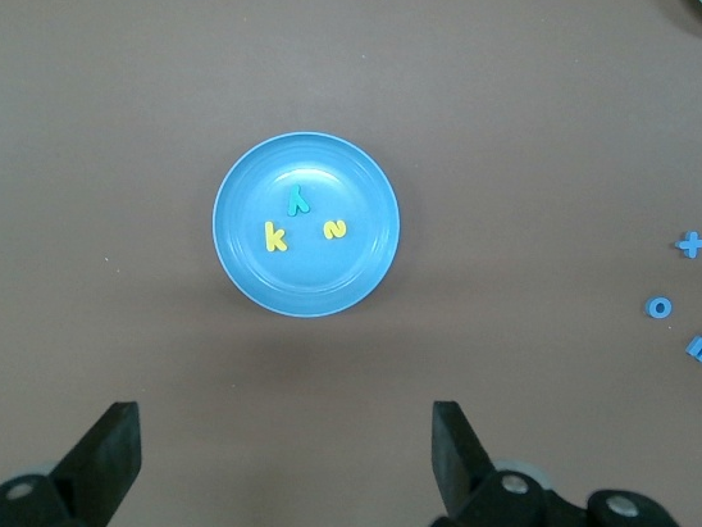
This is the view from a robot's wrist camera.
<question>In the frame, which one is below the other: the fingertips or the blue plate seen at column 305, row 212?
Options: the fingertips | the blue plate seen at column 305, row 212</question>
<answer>the fingertips</answer>
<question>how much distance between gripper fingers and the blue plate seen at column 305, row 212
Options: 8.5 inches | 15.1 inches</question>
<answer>15.1 inches</answer>
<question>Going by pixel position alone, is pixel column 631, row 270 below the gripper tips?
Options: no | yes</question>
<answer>no</answer>
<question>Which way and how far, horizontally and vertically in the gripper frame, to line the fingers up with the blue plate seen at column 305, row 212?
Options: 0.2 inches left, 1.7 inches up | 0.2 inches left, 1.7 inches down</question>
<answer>0.2 inches left, 1.7 inches up</answer>
